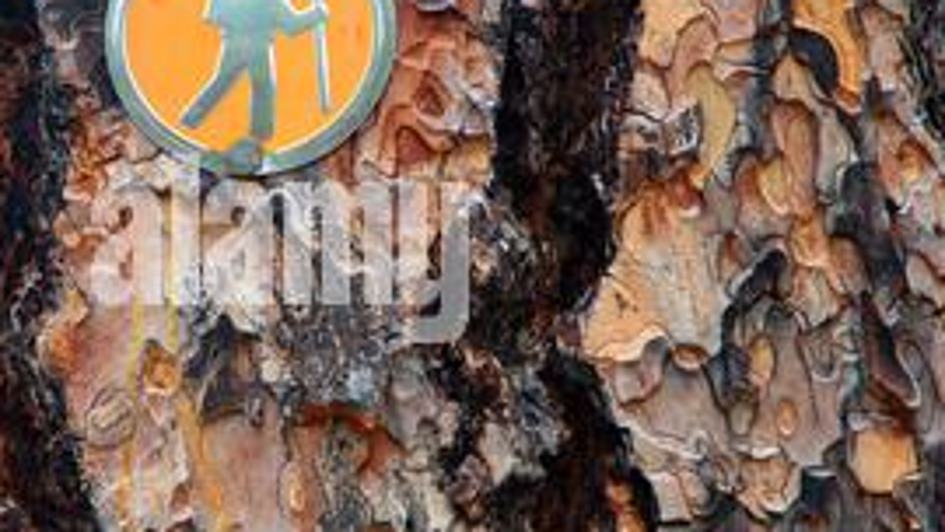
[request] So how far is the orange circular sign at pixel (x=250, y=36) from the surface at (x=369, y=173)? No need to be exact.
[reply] 2 inches
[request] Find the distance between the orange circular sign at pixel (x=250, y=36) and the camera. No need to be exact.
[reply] 44 inches
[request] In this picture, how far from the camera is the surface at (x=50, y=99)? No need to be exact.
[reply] 44 inches
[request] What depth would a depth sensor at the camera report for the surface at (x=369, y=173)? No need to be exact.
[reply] 44 inches
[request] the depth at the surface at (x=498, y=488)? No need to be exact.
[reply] 44 inches
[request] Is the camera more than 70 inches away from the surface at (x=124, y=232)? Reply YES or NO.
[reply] NO
